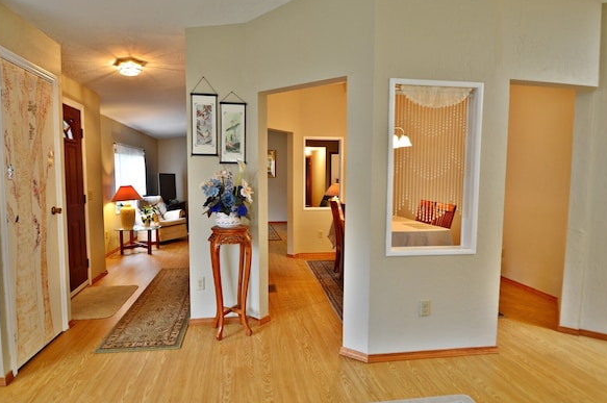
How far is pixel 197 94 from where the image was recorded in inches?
118

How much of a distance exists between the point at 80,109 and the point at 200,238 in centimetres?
254

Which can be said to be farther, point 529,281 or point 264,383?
point 529,281

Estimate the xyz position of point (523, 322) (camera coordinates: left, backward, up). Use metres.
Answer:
(-2.05, -3.16, -1.13)

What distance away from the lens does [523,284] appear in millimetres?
4110

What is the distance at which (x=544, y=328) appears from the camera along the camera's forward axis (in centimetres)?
302

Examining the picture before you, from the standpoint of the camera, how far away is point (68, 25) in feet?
9.05

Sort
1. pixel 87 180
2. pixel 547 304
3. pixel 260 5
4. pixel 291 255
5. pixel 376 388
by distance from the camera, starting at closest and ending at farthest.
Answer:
pixel 376 388
pixel 260 5
pixel 547 304
pixel 87 180
pixel 291 255

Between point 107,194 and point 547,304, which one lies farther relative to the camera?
point 107,194

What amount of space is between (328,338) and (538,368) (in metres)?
1.52

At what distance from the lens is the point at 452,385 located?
2.20m

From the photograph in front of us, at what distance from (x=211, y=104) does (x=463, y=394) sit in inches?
114

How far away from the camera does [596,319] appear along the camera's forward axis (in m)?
2.86

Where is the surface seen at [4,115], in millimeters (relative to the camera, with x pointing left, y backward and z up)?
(1994, -2292, 575)

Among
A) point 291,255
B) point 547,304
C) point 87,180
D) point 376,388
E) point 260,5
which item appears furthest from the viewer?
point 291,255

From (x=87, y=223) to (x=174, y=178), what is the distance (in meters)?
4.82

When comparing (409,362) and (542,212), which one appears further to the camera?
(542,212)

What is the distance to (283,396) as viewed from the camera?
2.09 meters

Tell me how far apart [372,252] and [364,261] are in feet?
0.30

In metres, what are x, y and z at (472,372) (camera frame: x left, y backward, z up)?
(-1.17, -2.35, -1.19)

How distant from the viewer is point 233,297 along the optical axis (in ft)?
10.4

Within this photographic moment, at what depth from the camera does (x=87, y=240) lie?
4.30m

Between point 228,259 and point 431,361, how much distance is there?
1877 millimetres
